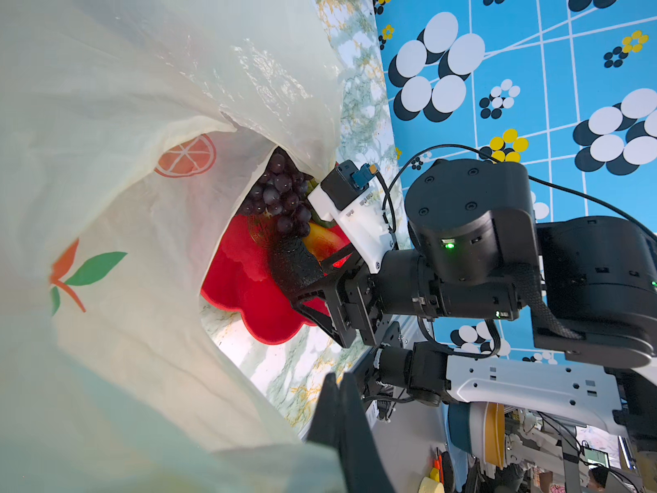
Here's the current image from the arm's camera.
nearer the camera, point 514,231 or point 300,393: point 514,231
measured distance point 421,226 to point 538,371 (meters): 0.339
foreground pick, point 421,226 vs point 554,217: point 421,226
farther from camera (point 538,371 vs point 456,272): point 538,371
